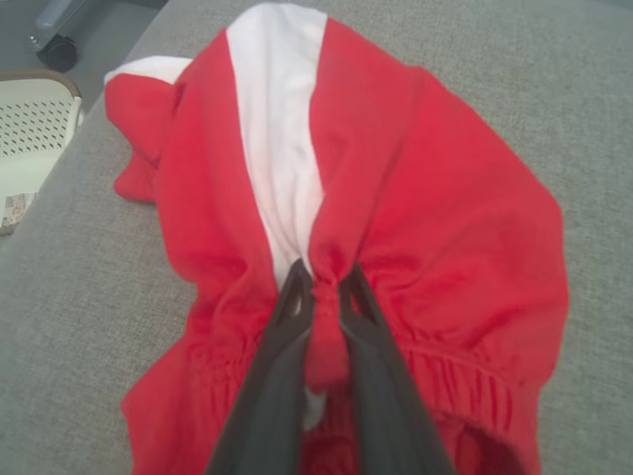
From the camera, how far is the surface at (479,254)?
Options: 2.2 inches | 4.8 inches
4.8 inches
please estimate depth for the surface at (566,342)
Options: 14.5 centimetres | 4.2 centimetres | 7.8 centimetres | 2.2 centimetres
14.5 centimetres
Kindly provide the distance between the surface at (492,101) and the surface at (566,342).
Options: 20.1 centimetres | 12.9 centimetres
12.9 centimetres
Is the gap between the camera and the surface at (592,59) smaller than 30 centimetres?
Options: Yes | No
Yes
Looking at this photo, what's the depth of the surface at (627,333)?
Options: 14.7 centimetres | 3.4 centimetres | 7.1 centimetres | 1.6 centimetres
14.7 centimetres
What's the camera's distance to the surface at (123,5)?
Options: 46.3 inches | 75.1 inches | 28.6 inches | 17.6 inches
28.6 inches
